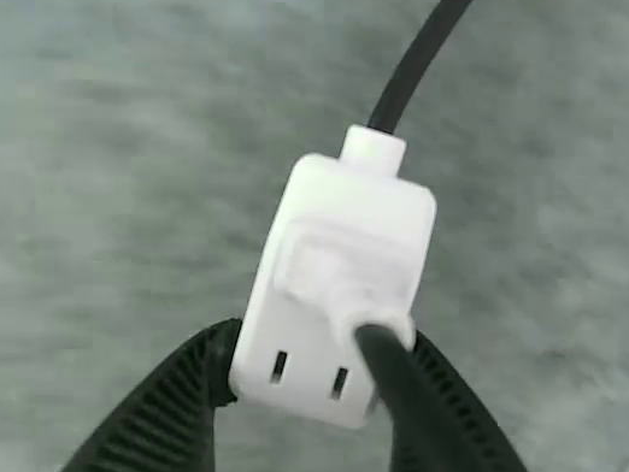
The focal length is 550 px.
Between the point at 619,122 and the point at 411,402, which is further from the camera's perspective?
the point at 619,122

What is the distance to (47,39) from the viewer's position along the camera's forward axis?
0.446 ft

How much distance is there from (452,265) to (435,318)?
0.02m

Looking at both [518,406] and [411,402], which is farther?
[518,406]

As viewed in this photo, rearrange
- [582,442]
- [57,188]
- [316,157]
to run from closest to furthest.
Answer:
[316,157] → [57,188] → [582,442]

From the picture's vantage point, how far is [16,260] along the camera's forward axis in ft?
0.47

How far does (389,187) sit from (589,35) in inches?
3.24

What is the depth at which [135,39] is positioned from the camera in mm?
137

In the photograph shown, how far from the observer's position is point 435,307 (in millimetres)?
154

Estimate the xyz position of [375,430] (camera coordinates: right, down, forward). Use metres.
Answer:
(0.018, 0.057, 0.158)

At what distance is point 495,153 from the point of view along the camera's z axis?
148 millimetres

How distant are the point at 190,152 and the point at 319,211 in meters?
0.05

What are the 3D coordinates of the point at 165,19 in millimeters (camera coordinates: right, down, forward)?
(-37, -53, 137)

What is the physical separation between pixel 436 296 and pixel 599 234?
0.05 m

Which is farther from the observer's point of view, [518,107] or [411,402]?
[518,107]

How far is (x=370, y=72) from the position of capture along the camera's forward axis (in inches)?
5.60

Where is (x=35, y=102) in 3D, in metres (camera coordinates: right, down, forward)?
(-0.069, -0.033, 0.138)

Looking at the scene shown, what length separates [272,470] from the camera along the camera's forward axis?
0.16 m

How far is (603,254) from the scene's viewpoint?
0.15m

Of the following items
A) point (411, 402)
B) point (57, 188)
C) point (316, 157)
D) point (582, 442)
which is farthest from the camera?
point (582, 442)

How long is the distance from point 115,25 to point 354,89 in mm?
61

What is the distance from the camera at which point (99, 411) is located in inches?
5.99

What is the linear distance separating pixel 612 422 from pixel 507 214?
2.85 inches
